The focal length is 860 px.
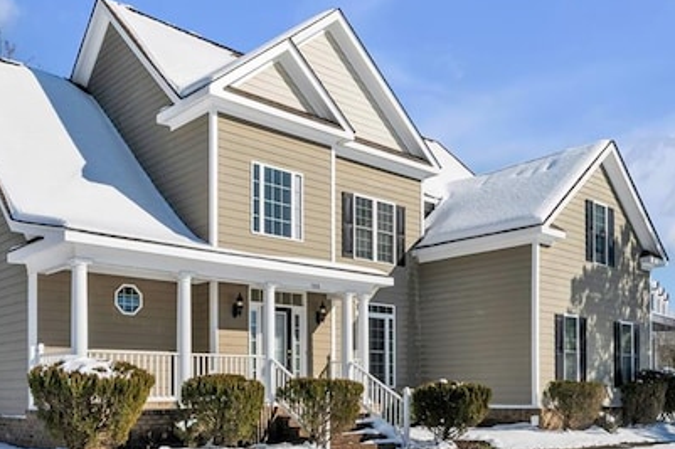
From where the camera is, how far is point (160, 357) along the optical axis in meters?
13.4

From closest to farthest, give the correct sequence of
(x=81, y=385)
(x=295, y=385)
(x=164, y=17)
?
(x=81, y=385) < (x=295, y=385) < (x=164, y=17)

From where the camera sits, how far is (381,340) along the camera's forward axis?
19730 millimetres

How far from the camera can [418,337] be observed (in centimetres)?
2058

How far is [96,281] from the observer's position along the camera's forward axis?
540 inches

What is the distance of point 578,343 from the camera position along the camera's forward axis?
2033cm

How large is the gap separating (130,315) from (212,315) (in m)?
1.45

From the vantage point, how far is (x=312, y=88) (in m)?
16.8

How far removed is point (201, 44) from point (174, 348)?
746 centimetres

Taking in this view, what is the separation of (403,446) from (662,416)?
9682 mm

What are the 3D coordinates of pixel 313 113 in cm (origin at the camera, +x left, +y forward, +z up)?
(47, 1713, 222)

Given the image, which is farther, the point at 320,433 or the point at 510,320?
the point at 510,320

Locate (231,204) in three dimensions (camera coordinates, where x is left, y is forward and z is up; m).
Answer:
(1.90, 15.27, 0.36)

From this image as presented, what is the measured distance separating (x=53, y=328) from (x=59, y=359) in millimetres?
1792

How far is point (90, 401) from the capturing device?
11067 mm

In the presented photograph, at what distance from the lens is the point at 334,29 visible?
741 inches

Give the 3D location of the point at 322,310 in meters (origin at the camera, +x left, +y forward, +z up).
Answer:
(0.32, 17.55, -1.74)

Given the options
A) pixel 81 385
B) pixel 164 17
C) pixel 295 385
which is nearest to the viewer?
pixel 81 385

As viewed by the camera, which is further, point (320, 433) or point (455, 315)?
point (455, 315)

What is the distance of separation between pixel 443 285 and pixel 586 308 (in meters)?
3.38

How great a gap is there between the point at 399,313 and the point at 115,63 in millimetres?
8530

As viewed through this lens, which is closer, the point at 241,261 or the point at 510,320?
the point at 241,261

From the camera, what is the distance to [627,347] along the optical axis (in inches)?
872
